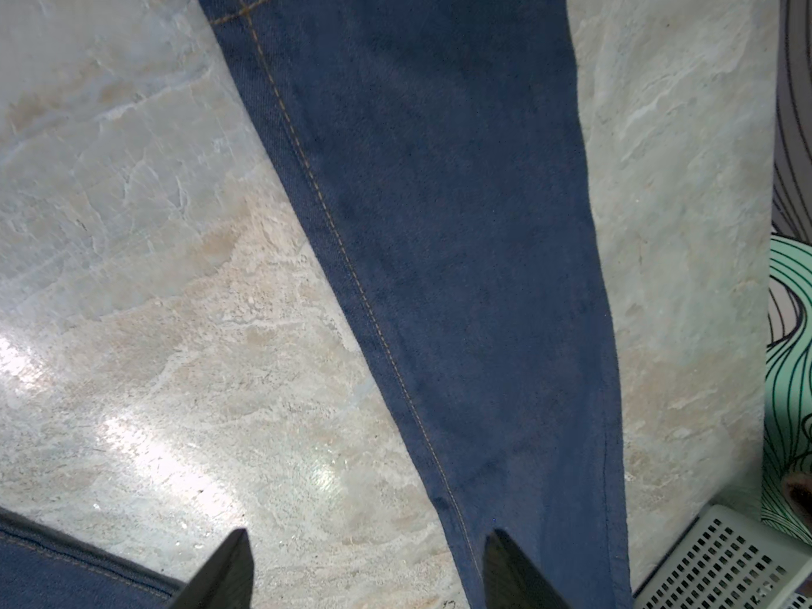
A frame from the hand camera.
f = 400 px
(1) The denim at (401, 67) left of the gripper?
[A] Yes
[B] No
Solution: B
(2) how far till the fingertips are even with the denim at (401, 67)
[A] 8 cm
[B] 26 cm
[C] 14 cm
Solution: C
